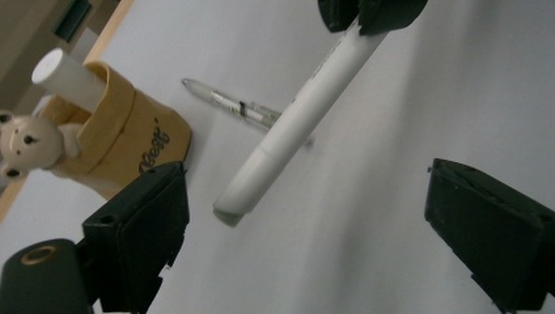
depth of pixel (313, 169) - 0.176 m
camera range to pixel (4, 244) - 0.292 m
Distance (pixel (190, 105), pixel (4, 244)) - 0.248 m
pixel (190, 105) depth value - 0.253 m
